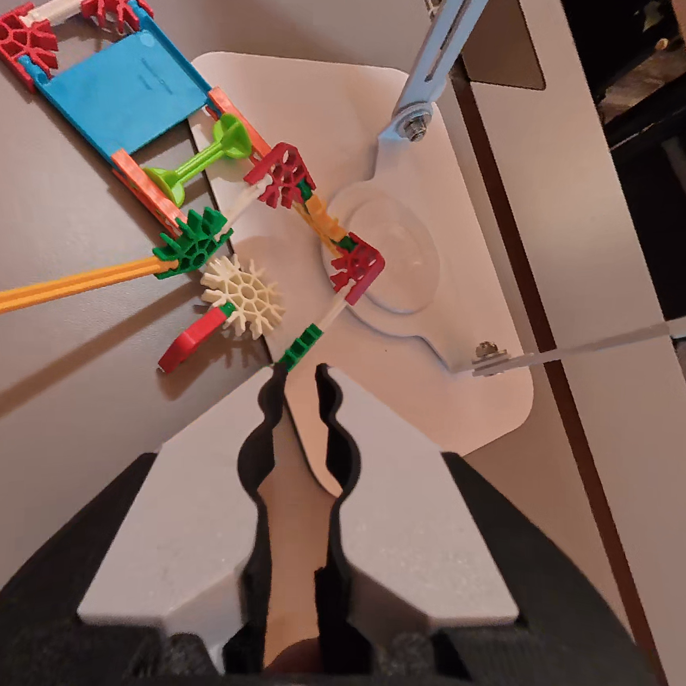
<question>What's the depth to the spot at (292, 92)? Report lengths in mm.</question>
<answer>247</answer>
<question>If I drew a straight line from the spot at (292, 92) to the spot at (228, 49), how long would it be? Report lengths in mm.</question>
<answer>35</answer>
<question>How far apart are the spot at (367, 601) and the spot at (210, 501) in real space, point to point? Report lengths in mm.</question>
<answer>33</answer>
<question>Check: the spot at (228, 49) nearer than 500 millimetres to camera? Yes or no?</question>
<answer>yes</answer>
<question>500 millimetres — is the spot at (575, 309) closer than that to the camera? Yes or no?</question>
<answer>yes</answer>
<question>which of the spot at (507, 406) and the spot at (367, 601) does the camera see from farther away</question>
<answer>spot at (507, 406)</answer>
<question>200 millimetres: is the spot at (210, 501) farther than that from the camera? Yes or no?</question>
<answer>no</answer>
<question>I want to know how far the spot at (381, 288) is from the camera. Report lengths in mm.</question>
<answer>232</answer>
